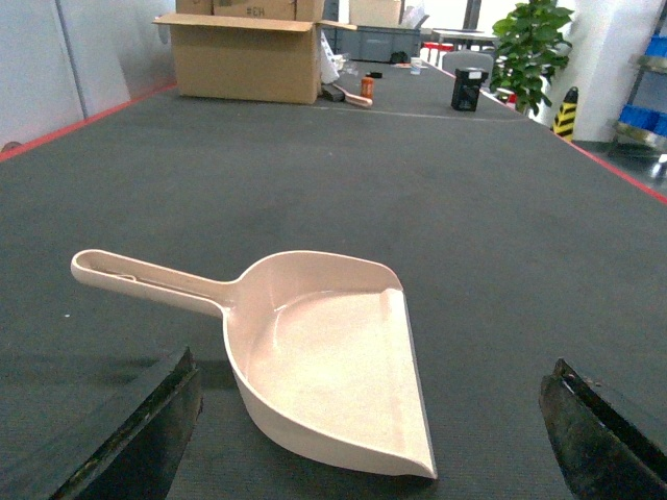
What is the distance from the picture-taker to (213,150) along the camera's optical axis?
0.958 metres

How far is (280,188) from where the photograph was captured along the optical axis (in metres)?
0.760

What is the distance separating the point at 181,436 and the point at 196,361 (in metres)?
0.295

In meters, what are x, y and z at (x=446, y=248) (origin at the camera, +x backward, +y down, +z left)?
(-0.586, -0.016, -0.142)

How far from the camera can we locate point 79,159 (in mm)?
861

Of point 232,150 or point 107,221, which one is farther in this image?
point 232,150

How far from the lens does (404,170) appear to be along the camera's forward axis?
0.885 m

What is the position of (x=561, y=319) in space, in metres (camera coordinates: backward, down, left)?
(-0.454, 0.065, -0.235)

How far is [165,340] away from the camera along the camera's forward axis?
0.390 meters

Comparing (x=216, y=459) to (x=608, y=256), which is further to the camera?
(x=608, y=256)

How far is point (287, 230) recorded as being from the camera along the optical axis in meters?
0.609

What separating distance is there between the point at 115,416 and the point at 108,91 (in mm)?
1393

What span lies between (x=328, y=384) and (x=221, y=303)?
0.382ft

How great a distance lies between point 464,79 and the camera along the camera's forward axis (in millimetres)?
1463

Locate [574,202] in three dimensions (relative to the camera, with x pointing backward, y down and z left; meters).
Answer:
(-0.769, -0.106, -0.423)

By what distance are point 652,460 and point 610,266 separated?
1.902 ft

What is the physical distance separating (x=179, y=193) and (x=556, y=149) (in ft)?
2.989

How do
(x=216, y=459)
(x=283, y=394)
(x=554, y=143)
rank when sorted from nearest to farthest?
1. (x=216, y=459)
2. (x=283, y=394)
3. (x=554, y=143)

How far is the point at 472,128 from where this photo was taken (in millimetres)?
1249

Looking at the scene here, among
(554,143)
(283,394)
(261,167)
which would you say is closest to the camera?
(283,394)

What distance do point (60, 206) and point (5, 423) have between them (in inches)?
17.24

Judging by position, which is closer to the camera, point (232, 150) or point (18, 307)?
point (18, 307)

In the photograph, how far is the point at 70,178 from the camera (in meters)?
0.762
